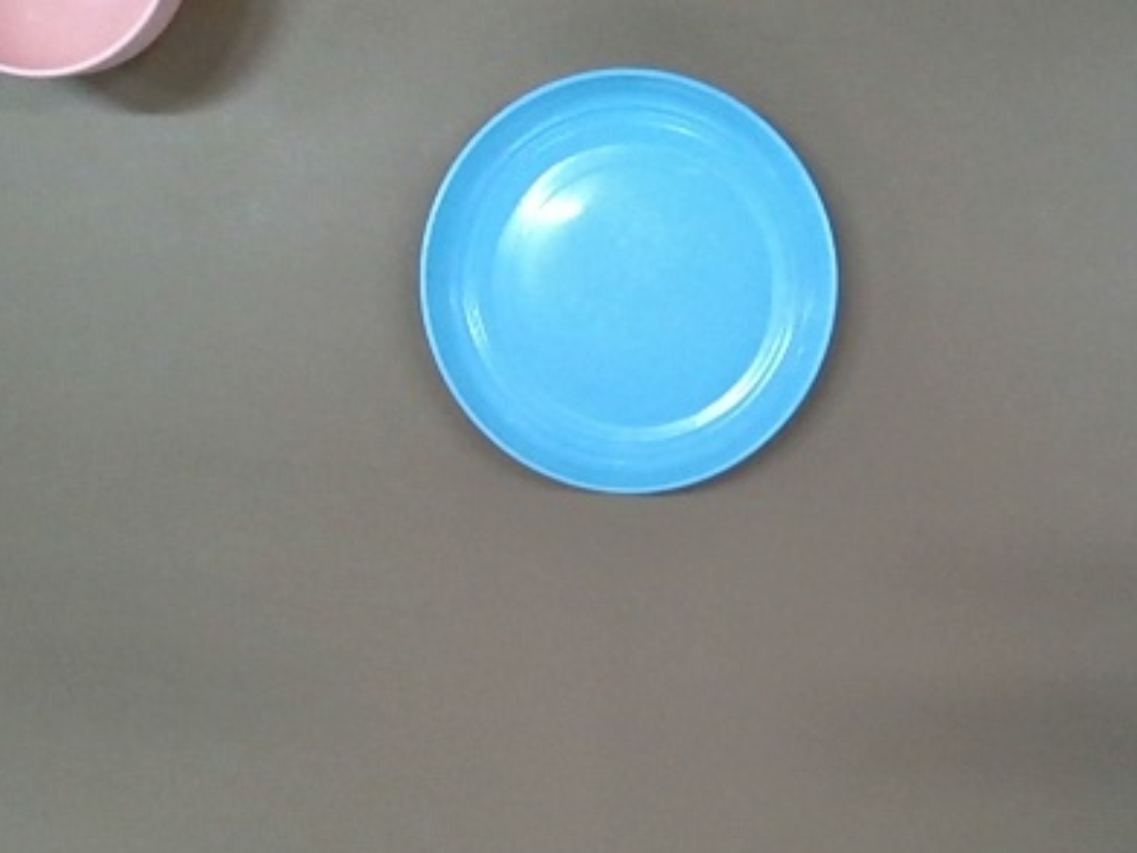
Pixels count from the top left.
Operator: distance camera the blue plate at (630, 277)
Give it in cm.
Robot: 55.0
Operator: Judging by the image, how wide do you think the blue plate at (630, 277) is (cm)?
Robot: 20.0
